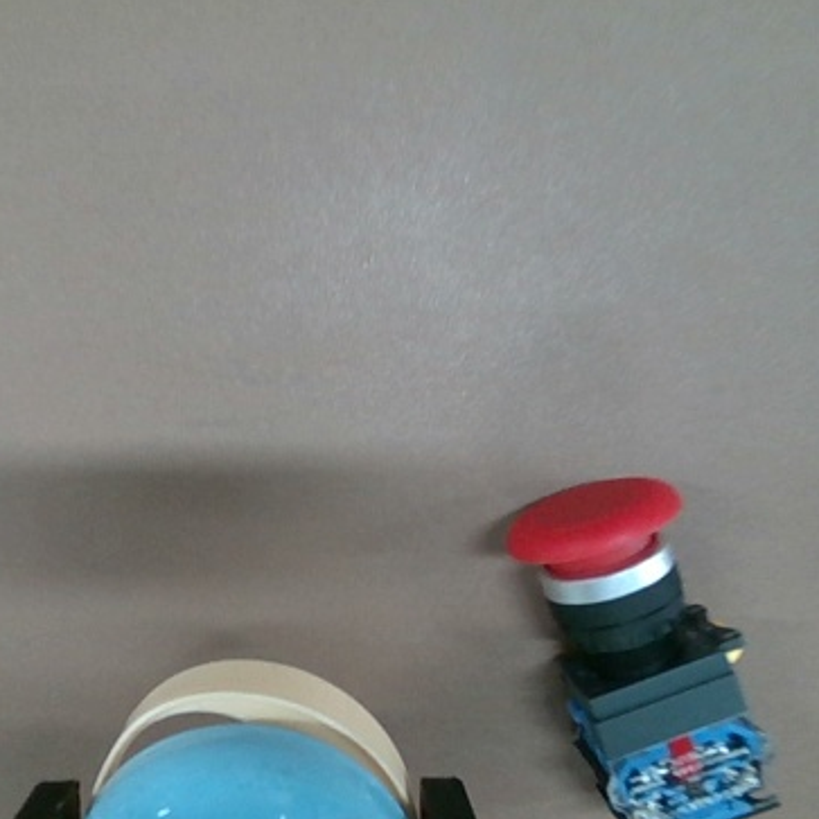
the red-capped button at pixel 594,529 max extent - 3.6cm
